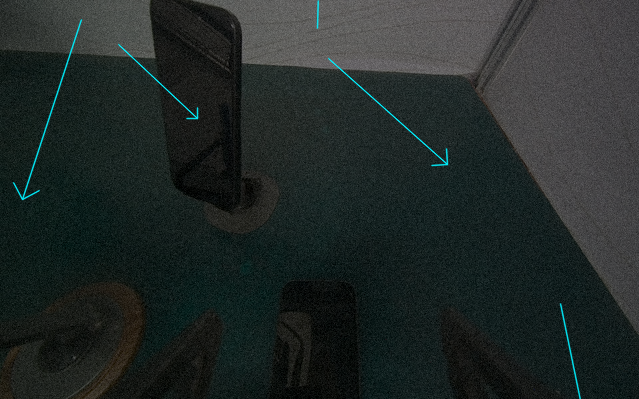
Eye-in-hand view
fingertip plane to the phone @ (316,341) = 5.8 centimeters.
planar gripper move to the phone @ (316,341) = Left 0.9 centimeters, down 10.8 centimeters.
